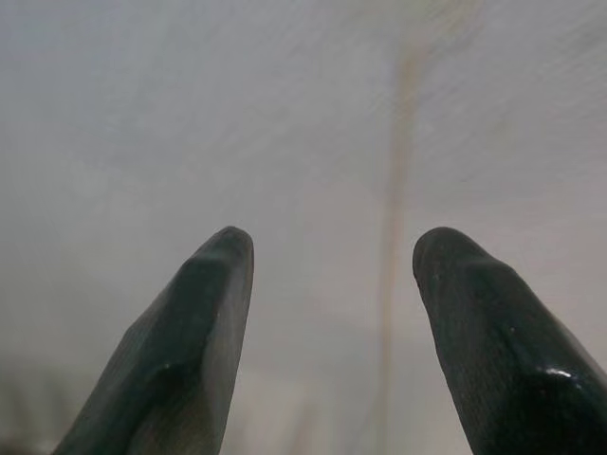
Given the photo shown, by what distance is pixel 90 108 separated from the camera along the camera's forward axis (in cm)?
21.1

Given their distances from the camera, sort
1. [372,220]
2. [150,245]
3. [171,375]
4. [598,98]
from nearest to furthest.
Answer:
[171,375], [598,98], [372,220], [150,245]

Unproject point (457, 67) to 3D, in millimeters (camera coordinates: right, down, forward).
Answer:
(62, -62, 152)

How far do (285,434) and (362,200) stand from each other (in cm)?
30.5

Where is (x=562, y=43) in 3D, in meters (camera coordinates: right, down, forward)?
(0.095, -0.066, 0.138)

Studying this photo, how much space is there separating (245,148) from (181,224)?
0.254ft

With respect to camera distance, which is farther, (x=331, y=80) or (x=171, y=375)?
(x=331, y=80)

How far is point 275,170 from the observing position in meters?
0.20

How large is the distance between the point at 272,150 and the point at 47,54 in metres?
0.13

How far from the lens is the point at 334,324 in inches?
10.32

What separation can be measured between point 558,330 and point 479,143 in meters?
0.12

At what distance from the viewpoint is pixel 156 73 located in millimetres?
187

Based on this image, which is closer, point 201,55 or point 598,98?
point 598,98

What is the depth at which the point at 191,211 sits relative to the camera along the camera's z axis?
238mm

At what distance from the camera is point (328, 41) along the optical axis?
6.24 inches

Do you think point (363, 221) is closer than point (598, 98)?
No

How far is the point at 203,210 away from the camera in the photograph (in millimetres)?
235

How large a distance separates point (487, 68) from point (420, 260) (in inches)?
3.74

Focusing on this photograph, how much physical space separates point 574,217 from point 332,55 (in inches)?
5.26

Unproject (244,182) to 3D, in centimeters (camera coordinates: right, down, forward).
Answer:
(-3.3, -2.3, 21.4)

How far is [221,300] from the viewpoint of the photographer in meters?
0.07

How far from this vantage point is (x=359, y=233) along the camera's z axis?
213 mm

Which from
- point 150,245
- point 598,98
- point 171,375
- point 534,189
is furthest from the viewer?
point 150,245
